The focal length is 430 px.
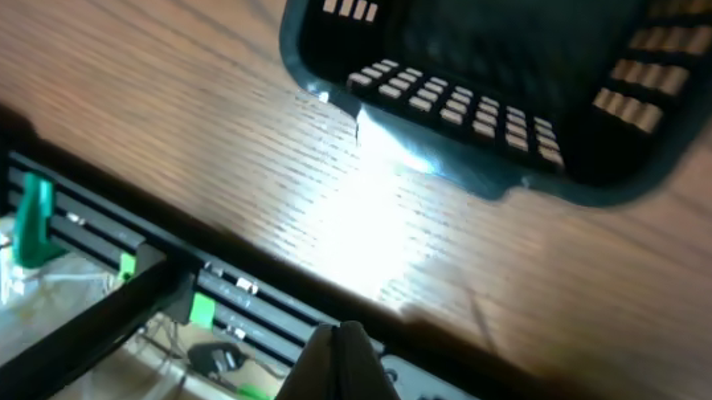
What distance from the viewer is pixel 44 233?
30.9 cm

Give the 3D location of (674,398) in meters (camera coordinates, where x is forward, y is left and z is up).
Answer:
(0.237, -0.171, -0.106)

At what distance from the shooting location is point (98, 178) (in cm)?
30.8

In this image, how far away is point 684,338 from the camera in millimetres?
225

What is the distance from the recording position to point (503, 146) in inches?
5.62

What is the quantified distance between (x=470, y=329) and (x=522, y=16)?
172 mm

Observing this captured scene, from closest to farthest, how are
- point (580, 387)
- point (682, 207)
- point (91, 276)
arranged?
point (682, 207), point (580, 387), point (91, 276)

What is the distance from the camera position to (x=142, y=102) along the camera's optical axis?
0.275m

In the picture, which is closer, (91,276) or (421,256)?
(421,256)

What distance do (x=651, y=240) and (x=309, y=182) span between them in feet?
0.593

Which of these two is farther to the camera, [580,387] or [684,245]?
[580,387]

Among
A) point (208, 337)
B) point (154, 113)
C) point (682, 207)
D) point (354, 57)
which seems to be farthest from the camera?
point (208, 337)

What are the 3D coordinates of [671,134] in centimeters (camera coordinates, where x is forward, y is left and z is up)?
(12.4, -8.9, 1.8)

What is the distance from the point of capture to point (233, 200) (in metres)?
0.279

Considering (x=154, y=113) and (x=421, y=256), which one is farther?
(x=154, y=113)

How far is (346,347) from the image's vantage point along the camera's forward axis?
8.2cm

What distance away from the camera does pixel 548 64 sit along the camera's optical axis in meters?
0.200

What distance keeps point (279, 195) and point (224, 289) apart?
7.5cm

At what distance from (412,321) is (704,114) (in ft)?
0.619

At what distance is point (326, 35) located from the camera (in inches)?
6.26

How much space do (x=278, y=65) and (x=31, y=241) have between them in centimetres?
23.4

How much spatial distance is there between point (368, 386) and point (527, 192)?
18.2 cm

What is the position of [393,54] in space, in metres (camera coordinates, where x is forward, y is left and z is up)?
(0.216, -0.019, 0.073)
